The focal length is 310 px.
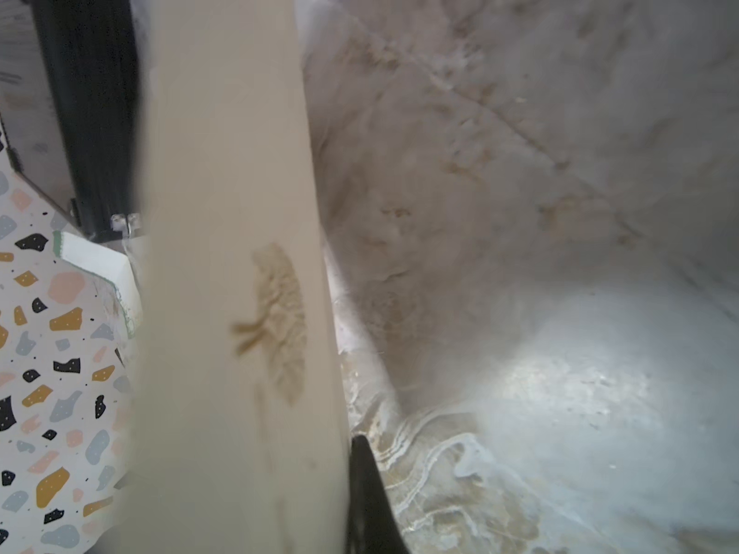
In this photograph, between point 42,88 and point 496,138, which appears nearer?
point 496,138

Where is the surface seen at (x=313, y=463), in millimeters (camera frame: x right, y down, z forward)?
(-14, 42, 75)

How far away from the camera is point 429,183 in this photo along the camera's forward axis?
0.449 ft

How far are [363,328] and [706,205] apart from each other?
14.1 centimetres

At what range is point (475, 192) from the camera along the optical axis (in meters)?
0.127

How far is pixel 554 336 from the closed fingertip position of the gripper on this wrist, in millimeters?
87

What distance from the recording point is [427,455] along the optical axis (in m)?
0.180

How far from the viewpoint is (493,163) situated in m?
0.121

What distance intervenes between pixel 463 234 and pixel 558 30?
2.66 inches

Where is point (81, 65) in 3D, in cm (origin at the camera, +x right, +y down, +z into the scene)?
(-22.0, -15.1, 22.4)

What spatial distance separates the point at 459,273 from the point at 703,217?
0.074 m

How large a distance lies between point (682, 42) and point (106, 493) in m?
0.974

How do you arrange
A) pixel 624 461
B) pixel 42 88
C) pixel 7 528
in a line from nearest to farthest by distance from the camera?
pixel 624 461, pixel 42 88, pixel 7 528

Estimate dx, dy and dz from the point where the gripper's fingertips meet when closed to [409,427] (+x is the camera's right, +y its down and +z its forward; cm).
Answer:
(2.8, 3.1, 8.7)

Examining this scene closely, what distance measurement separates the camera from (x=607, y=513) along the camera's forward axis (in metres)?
0.132

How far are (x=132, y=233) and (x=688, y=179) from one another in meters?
0.375

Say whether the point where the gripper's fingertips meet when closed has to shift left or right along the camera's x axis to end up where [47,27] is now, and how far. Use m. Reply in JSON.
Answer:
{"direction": "left", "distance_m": 0.223}

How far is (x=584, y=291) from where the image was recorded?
0.379 ft

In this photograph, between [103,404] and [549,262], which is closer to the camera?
[549,262]

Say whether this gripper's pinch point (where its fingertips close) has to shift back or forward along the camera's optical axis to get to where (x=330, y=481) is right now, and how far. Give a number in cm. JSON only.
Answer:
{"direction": "back", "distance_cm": 2.1}

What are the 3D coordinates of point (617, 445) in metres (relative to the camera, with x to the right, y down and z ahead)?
(0.093, 0.059, 0.123)

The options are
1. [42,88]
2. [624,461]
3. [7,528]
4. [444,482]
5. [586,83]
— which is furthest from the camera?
[7,528]

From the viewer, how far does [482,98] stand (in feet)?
0.384

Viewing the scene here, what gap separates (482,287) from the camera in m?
0.136

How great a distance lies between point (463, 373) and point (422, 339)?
0.079 ft

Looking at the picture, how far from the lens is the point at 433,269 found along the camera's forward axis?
0.147 meters

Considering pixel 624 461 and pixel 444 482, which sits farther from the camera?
pixel 444 482
